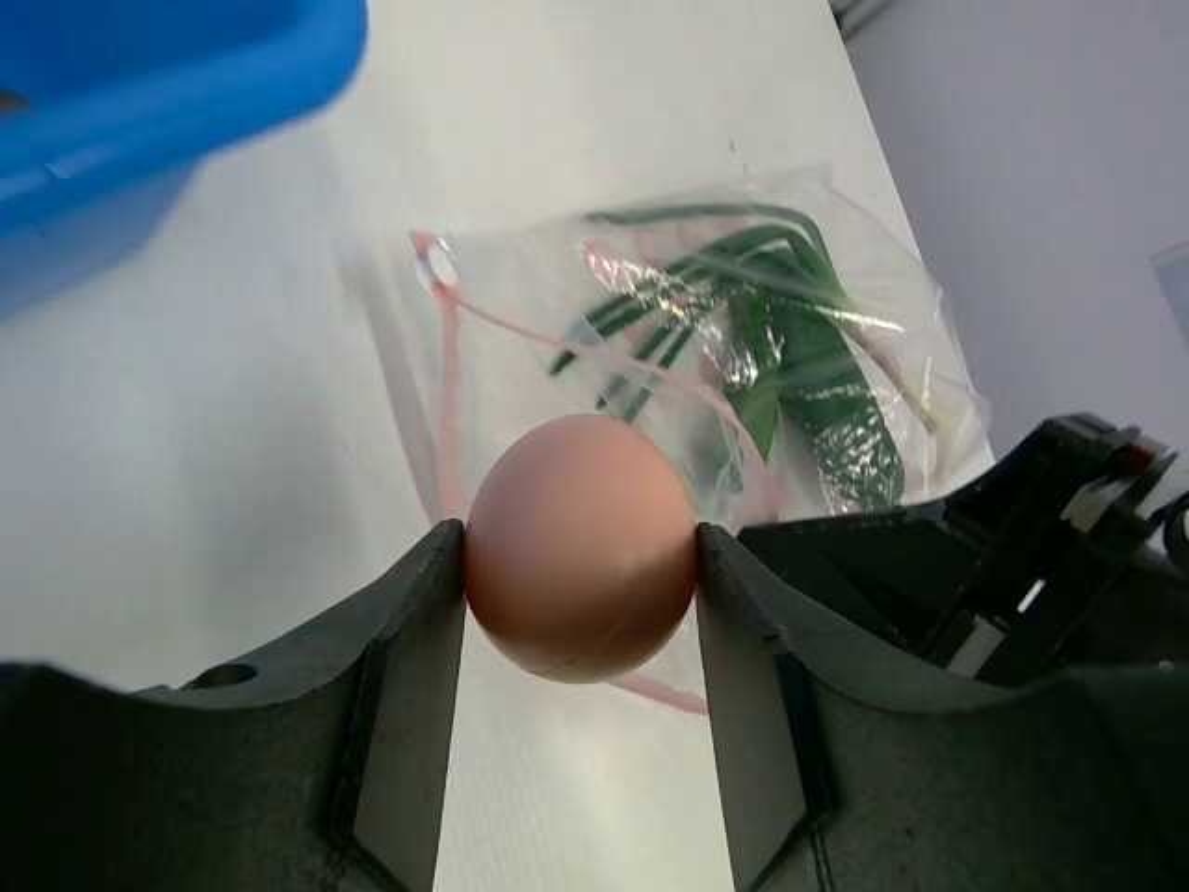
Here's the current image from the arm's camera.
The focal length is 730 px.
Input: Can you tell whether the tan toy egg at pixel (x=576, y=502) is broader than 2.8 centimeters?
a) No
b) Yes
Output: b) Yes
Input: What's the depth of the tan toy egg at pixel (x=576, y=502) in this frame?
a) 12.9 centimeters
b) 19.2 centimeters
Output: a) 12.9 centimeters
